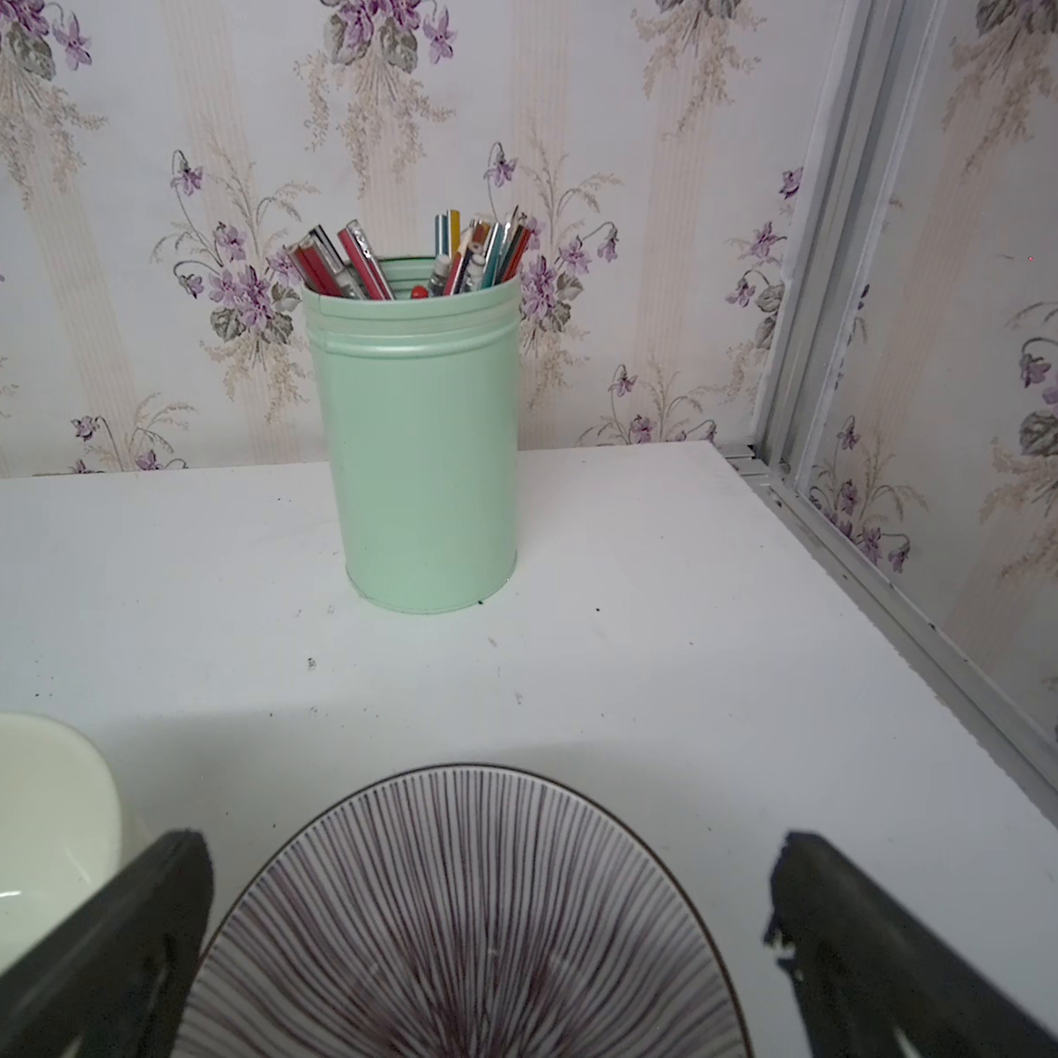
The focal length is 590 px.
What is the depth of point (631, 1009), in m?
0.14
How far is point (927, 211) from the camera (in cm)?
38.2
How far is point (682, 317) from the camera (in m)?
0.48
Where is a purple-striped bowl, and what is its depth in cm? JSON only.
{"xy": [452, 915], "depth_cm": 16.5}
